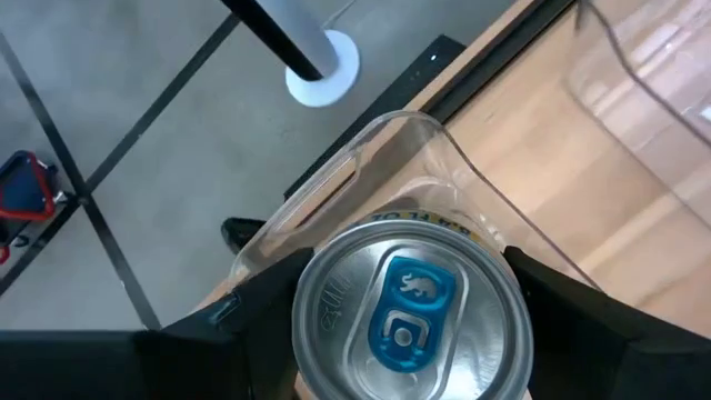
### please estimate depth for the soda can @ (410, 313)
Measure in centimetres.
7.8 centimetres

### Which is further off, the spot at pixel (359, 348) or the spot at pixel (609, 17)?
the spot at pixel (609, 17)

### Quick one: depth of the spot at pixel (540, 192) (centimetres)?
27.1 centimetres

